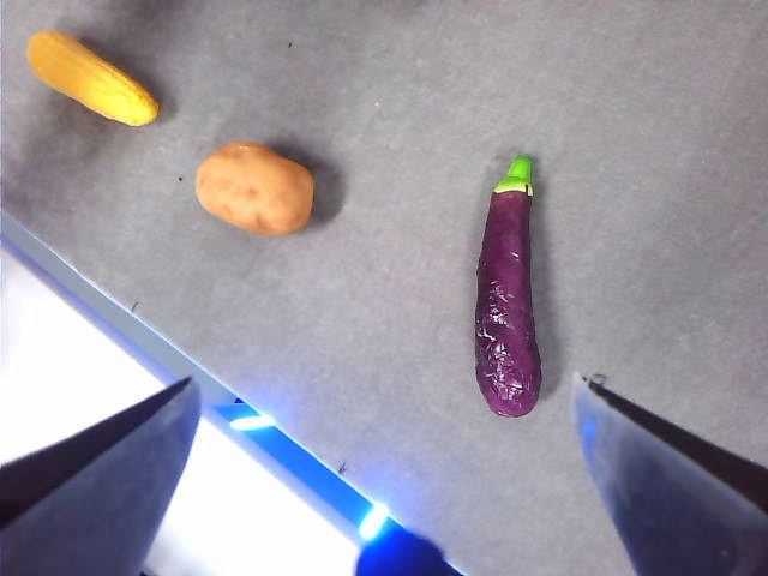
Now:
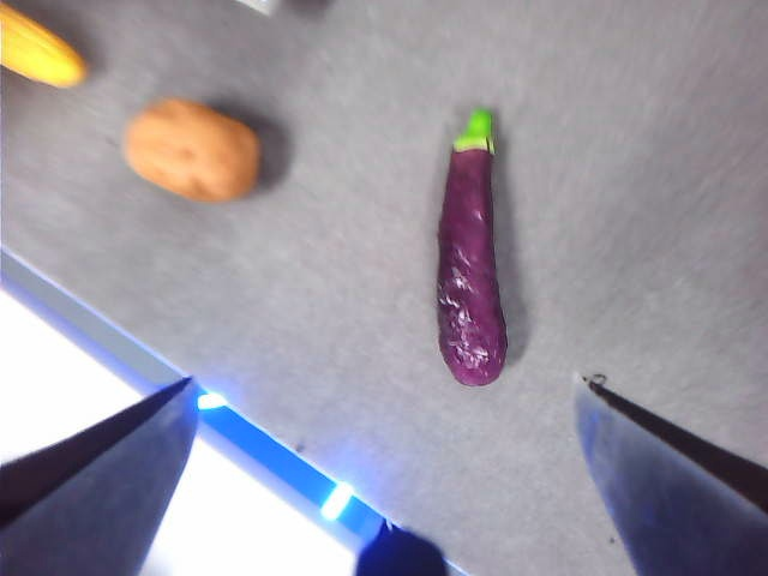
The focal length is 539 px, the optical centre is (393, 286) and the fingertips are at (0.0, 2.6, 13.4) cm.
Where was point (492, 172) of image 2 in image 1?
[530, 214]
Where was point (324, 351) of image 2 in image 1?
[368, 377]
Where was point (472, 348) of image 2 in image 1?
[507, 380]
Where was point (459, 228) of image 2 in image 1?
[497, 266]
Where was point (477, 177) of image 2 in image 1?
[515, 218]
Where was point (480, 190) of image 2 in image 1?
[518, 230]
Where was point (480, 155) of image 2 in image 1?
[519, 197]
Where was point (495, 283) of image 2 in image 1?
[530, 320]
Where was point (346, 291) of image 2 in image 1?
[390, 321]
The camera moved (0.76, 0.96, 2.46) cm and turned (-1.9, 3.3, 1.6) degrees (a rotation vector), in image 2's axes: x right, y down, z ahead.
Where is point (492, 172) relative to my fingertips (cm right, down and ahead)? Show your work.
Same point in image 1: (530, 214)
Lens distortion: small
With the camera's turn undone = (530, 214) rotated by (1.9, -3.3, -1.6) degrees = (496, 193)
Disparity in y = 193 - 172 = 21 px
Pixels from centre = 193 - 286 = -93 px
Depth = (focal length · move down - pixels from centre · move ahead) / disparity = (539 · 0.96 - (-93) · 2.46) / 21 = (517.44 - (-228.78)) / 21 = 746.22 / 21 = 35.5 cm
Right of the camera = (x - centre x) · depth / focal length = (492 - 393) · 35.5 / 539 = 6.5 cm
Down from the camera = (y - centre y) · depth / focal length = (172 - 286) · 35.5 / 539 = -7.5 cm
From the fingertips = (right, down, depth) - fingertips = (6.5, -7.5, 35.5) - (0.0, 2.6, 13.4) = (6.5, -10.1, 22.1) cm
Would the fingertips close on that exact spot? no
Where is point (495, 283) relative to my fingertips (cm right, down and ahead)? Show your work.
Same point in image 1: (530, 320)
Lens distortion: small
With the camera's turn undone = (530, 320) rotated by (1.9, -3.3, -1.6) degrees = (498, 298)
Disparity in y = 298 - 283 = 15 px
Pixels from centre = 298 - 286 = 12 px
Depth = (focal length · move down - pixels from centre · move ahead) / disparity = (539 · 0.96 - 12 · 2.46) / 15 = (517.44 - 29.52) / 15 = 487.92 / 15 = 32.5 cm
Right of the camera = (x - centre x) · depth / focal length = (495 - 393) · 32.5 / 539 = 6.2 cm
Down from the camera = (y - centre y) · depth / focal length = (283 - 286) · 32.5 / 539 = -0.2 cm
From the fingertips = (right, down, depth) - fingertips = (6.2, -0.2, 32.5) - (0.0, 2.6, 13.4) = (6.2, -2.8, 19.1) cm
Would the fingertips close on that exact spot? no
